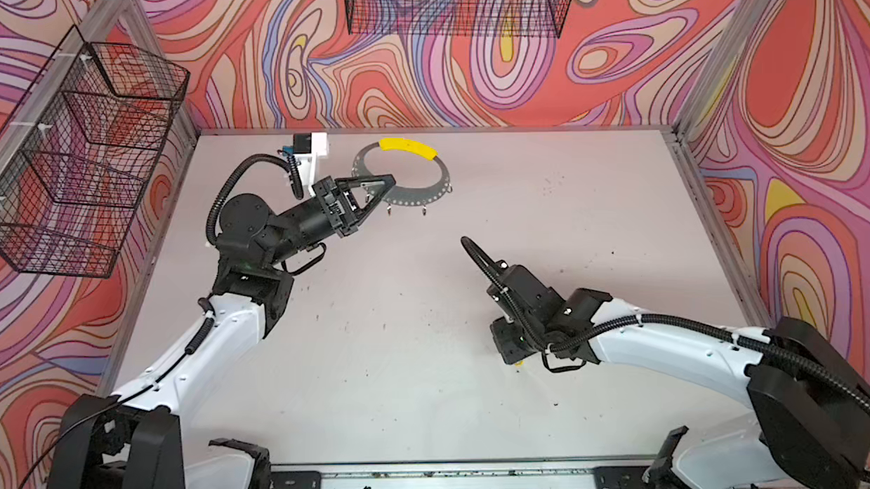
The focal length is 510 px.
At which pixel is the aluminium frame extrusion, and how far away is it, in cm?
(110, 11), 89.8 cm
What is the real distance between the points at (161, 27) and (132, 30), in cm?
5.5
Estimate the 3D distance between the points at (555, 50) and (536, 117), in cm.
18.9
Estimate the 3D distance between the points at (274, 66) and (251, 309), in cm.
70.9
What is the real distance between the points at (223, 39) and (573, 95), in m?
0.795
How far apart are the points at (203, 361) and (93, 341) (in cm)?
53.4
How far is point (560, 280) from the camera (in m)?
1.000
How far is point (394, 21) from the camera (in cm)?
107.1
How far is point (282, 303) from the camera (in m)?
0.639
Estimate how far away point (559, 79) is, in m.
1.192
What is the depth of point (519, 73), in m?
1.173
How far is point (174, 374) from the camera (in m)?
0.473
